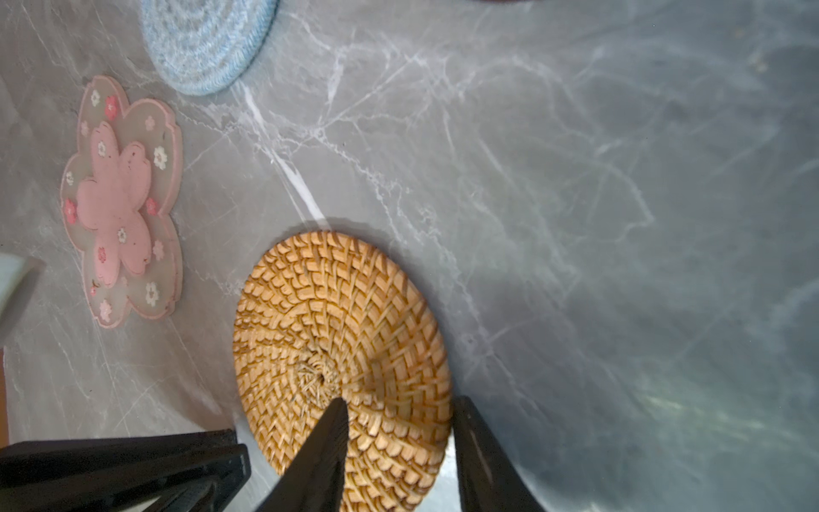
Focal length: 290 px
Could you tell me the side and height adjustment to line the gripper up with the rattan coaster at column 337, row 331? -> Move 26 mm left and 11 mm up.
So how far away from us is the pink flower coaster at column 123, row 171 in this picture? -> 181 mm or so.
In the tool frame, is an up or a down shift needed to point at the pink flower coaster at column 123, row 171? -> It's up in the gripper's frame.
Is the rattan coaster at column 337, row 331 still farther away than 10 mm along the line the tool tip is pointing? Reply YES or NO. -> YES
